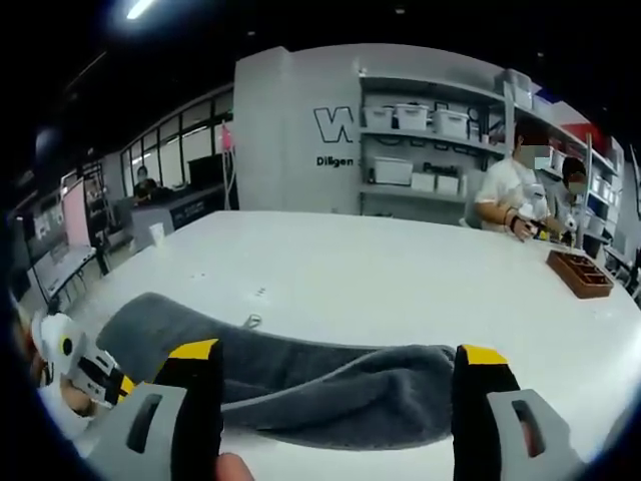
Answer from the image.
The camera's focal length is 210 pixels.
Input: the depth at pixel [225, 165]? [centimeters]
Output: approx. 237.7 cm
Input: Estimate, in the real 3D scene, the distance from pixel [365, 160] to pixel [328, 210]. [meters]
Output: approx. 0.784 m
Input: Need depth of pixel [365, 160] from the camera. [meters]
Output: approx. 2.304 m
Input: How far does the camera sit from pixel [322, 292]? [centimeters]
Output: approx. 44.7 cm
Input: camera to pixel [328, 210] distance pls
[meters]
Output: approx. 2.655 m
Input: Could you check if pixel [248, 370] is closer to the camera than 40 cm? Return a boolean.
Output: true
